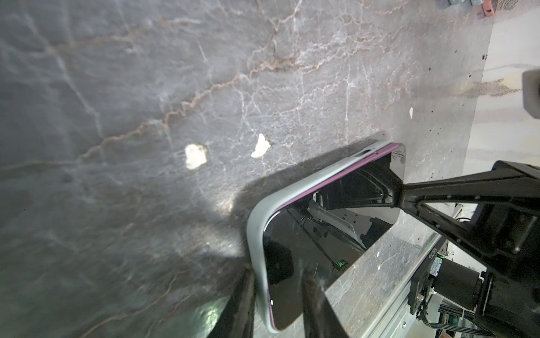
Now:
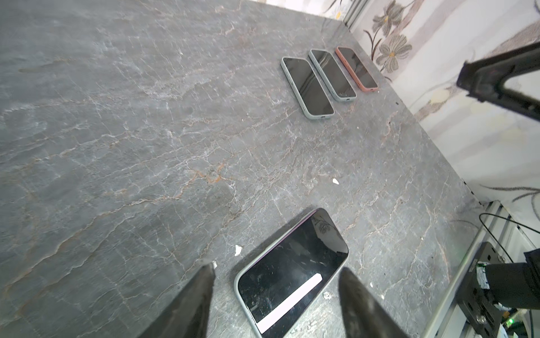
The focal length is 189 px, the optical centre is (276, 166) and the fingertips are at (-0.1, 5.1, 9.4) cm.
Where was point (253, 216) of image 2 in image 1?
[310, 91]
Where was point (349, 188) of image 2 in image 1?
[415, 132]
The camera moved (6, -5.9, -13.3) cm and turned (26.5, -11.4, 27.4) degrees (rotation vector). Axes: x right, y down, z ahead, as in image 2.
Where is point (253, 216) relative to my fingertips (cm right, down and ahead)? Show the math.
In image 1: (310, 91)
Lens distortion: small
Corrected for the turn = (310, 91) rotated by (-26.5, 11.4, -27.4) degrees = (328, 163)
Parallax in x = 328 - 253 = 75 px
Pixels from centre = 328 - 276 = 52 px
Depth = (focal length × move right - pixels from centre × move ahead) / parallax = (189 × 6 - 52 × (-13.3)) / 75 = (1134 - (-691.6)) / 75 = 1825.6 / 75 = 24.3 cm
Right of the camera ≈ -2.9 cm
Down from the camera ≈ 6.0 cm
From the fingertips = (right, down, depth) - fingertips = (-2.9, 6.0, 24.3) - (-0.1, 5.1, 9.4) = (-2.8, 0.9, 14.9) cm
Would closing now pinch that exact spot? no
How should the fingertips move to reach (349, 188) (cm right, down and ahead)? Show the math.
In image 1: (415, 132)
Lens distortion: small
Corrected for the turn = (415, 132) rotated by (-26.5, 11.4, -27.4) degrees = (455, 141)
Parallax in x = 455 - 349 = 106 px
Pixels from centre = 455 - 276 = 179 px
Depth = (focal length × move right - pixels from centre × move ahead) / parallax = (189 × 6 - 179 × (-13.3)) / 106 = (1134 - (-2380.7)) / 106 = 3514.7 / 106 = 33.2 cm
Right of the camera ≈ 12.8 cm
Down from the camera ≈ 3.5 cm
From the fingertips = (right, down, depth) - fingertips = (12.8, 3.5, 33.2) - (-0.1, 5.1, 9.4) = (12.9, -1.6, 23.8) cm
Would closing now pinch that exact spot? no
